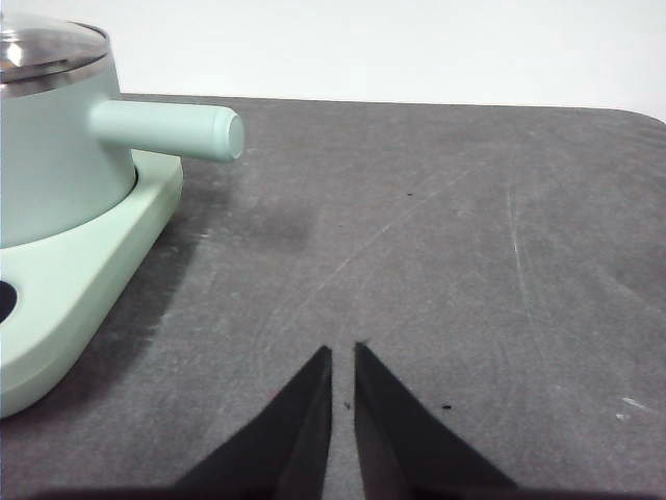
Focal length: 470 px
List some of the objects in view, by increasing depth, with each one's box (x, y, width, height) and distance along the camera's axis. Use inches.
1. mint green toy stove: [0, 151, 183, 266]; 9.3 in
2. mint green toy pot: [0, 15, 244, 233]; 10.1 in

